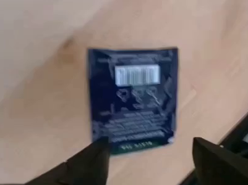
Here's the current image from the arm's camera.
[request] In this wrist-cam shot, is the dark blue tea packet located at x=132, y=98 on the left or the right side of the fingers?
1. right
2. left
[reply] 2
